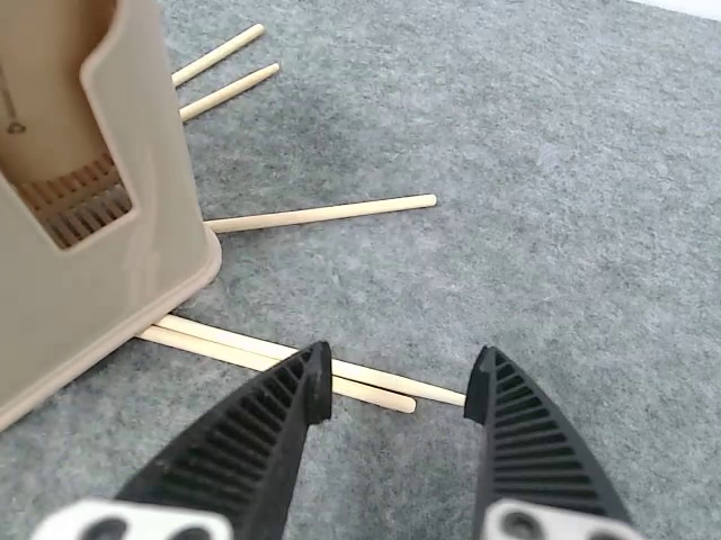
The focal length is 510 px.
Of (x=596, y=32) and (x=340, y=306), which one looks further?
(x=596, y=32)

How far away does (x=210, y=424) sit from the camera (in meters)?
0.095

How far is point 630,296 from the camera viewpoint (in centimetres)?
21.7

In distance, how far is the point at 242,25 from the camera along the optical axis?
30.0cm

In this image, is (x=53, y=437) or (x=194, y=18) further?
(x=194, y=18)

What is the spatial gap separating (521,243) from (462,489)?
109 mm

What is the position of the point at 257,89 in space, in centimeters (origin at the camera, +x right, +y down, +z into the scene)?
(-5.2, -9.3, 27.1)

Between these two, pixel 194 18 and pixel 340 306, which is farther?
pixel 194 18

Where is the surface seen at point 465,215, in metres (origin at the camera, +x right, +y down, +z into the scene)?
(0.050, -0.023, 0.235)

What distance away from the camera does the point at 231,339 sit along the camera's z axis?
189mm

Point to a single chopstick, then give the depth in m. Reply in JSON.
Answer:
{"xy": [321, 215], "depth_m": 0.226}

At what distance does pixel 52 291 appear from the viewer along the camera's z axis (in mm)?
146

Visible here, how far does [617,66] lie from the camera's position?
0.308 meters

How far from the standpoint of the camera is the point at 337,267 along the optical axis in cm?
21.4

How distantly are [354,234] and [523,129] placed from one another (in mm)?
116

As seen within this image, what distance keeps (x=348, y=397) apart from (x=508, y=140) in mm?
161

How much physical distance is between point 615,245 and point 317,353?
165 millimetres

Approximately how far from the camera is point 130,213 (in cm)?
14.9
